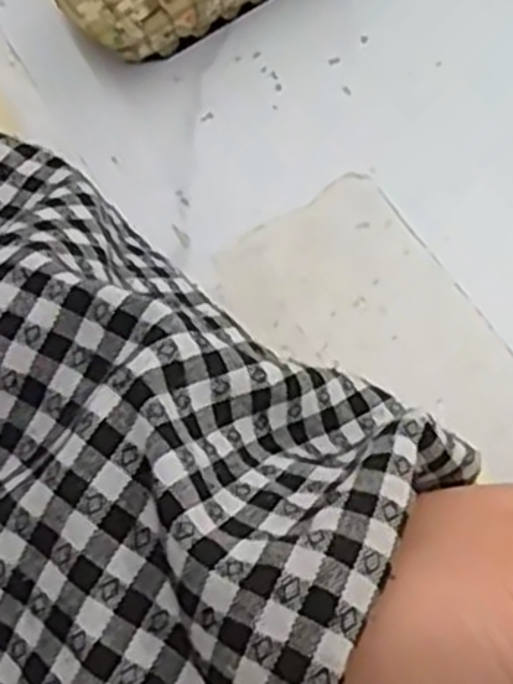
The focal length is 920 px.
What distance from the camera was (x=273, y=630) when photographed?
5.62 inches

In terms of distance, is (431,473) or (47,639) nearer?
(47,639)

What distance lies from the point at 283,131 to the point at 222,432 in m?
0.140

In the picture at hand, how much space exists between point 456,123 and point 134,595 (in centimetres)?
18.8

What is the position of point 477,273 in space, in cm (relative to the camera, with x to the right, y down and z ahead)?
(6.4, -2.0, 26.4)

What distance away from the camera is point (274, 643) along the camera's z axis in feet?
0.468

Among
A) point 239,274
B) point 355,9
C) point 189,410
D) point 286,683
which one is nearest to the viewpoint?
point 286,683

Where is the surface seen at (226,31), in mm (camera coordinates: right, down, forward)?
(-10, -103, 301)

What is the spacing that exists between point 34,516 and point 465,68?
20.5 cm

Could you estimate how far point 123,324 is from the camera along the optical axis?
0.585 ft

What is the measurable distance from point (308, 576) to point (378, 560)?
0.012 m

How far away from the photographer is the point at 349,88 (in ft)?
0.952

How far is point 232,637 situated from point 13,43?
22.9 centimetres

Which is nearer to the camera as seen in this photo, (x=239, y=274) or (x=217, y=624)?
(x=217, y=624)

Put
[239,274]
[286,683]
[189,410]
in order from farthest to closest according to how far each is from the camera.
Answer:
[239,274]
[189,410]
[286,683]

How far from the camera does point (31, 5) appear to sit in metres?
0.308

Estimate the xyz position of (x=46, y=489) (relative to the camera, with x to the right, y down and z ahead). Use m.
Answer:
(-0.036, 0.025, 0.160)

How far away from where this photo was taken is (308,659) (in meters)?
0.141

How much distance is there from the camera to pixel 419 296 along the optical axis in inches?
10.39

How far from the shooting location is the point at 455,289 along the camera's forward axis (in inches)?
10.35

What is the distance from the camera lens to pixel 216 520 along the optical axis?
15.6 cm

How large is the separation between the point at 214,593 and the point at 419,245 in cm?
15.0

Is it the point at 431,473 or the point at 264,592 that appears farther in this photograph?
the point at 431,473
